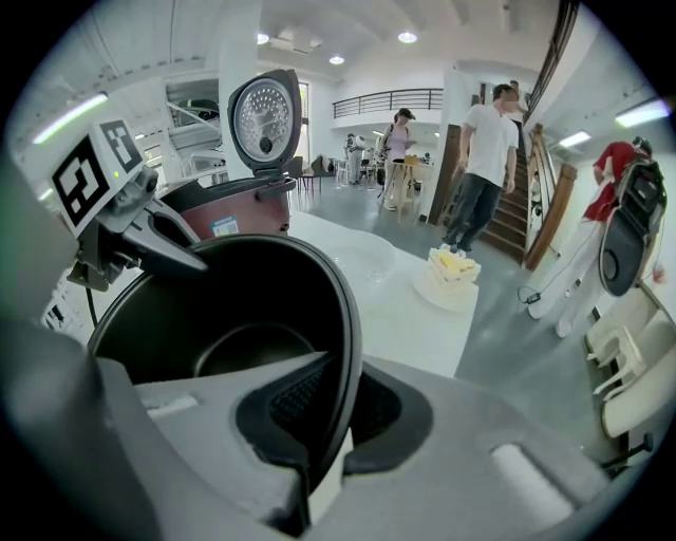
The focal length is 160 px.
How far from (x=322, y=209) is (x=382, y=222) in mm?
1040

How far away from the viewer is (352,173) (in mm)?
4073

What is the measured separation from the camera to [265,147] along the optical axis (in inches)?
14.11

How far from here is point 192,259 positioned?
0.15 meters

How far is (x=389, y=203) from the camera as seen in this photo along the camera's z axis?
237.3 cm

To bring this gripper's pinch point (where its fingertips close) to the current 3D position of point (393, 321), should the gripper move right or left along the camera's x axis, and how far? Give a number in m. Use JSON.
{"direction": "right", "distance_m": 0.096}

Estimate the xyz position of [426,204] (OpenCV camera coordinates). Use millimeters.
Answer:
(1147, -890, 1881)

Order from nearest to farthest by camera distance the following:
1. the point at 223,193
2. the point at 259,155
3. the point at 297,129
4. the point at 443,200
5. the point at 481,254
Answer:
the point at 223,193 → the point at 297,129 → the point at 259,155 → the point at 481,254 → the point at 443,200

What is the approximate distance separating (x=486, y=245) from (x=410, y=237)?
1048 millimetres

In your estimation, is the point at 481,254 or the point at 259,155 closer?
the point at 259,155

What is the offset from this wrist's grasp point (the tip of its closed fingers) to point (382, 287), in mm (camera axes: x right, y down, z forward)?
(93, -18, 207)

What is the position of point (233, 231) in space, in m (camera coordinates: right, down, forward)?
(-0.192, -0.070, 0.250)

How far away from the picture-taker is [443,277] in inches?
10.46

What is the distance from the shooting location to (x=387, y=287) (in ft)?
1.02

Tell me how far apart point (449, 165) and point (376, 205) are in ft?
4.37

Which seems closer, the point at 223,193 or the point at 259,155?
the point at 223,193

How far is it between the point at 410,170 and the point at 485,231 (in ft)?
4.18

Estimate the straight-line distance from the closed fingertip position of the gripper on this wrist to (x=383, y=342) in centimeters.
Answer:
14.7

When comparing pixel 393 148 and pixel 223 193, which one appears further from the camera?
pixel 393 148

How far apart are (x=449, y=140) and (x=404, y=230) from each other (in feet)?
4.06

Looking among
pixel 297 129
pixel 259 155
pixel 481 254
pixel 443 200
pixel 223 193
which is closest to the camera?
pixel 223 193

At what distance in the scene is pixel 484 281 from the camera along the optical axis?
114.3 cm

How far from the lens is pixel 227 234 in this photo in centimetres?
24.2

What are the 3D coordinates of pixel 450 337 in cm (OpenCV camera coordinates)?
(18.2, 11.1, 22.1)

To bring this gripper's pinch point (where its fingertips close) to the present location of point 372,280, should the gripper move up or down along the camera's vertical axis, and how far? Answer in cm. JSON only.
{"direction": "up", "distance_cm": 3.3}

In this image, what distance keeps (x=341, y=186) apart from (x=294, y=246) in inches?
171.47

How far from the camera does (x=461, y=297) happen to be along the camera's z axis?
0.896 ft
